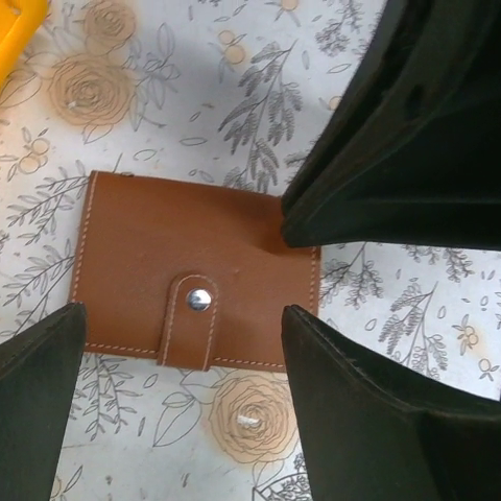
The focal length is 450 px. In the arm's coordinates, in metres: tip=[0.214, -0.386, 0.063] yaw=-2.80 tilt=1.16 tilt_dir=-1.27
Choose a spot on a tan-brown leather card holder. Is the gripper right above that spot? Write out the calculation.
Tan-brown leather card holder: at (190, 276)
Where the gripper would land: (177, 324)
Error right in the image ≈ 0.005 m
Error up in the image ≈ 0.020 m
Image right, in the arm's axes = (cos(yaw), sin(yaw)) = (cos(-2.80), sin(-2.80)) = (-0.942, -0.335)
Image up, in the arm's axes = (-sin(yaw), cos(yaw)) = (0.335, -0.942)
Move = error right · image right + error up · image up = 0.005 · (-0.942, -0.335) + 0.020 · (0.335, -0.942) = (0.002, -0.021) m
Goal = tip + move = (0.214, -0.386) + (0.002, -0.021) = (0.216, -0.407) m
Length of the move = √(0.002² + (-0.021)²) = 0.021 m
Lined up (within 0.02 m)? 0.021 ≥ 0.02, so no
